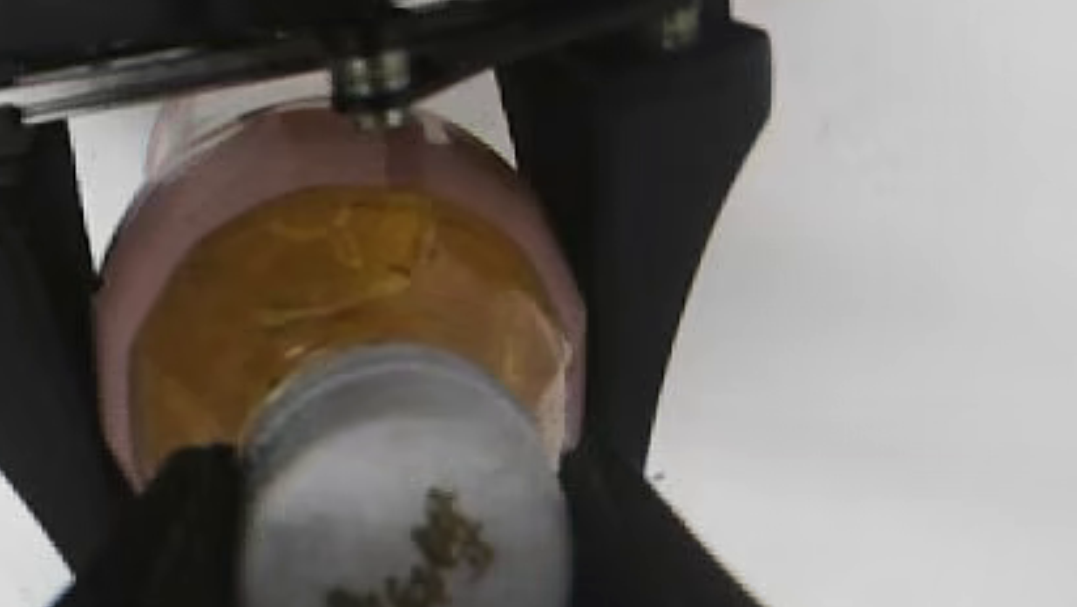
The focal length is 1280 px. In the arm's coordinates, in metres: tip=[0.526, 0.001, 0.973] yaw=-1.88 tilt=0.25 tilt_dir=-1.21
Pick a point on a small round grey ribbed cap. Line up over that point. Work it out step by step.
Small round grey ribbed cap: at (403, 548)
Spot straight below the gripper: (404, 553)
Offset right in the picture ≈ -0.004 m
Offset up in the picture ≈ 0.009 m
Picture right, in the arm's axes = (cos(yaw), sin(yaw)) = (cos(-1.88), sin(-1.88)) = (-0.304, -0.953)
Picture up, in the arm's axes = (-sin(yaw), cos(yaw)) = (0.953, -0.304)
Move = offset right × picture right + offset up × picture up = -0.004 × (-0.304, -0.953) + 0.009 × (0.953, -0.304) = (0.010, 0.001) m
New position = tip + move = (0.526, 0.001) + (0.010, 0.001) = (0.536, 0.002) m
Distance to move = √(0.010² + 0.001²) = 0.010 m
Already lined up (within 0.02 m)? 0.010 < 0.02, so yes
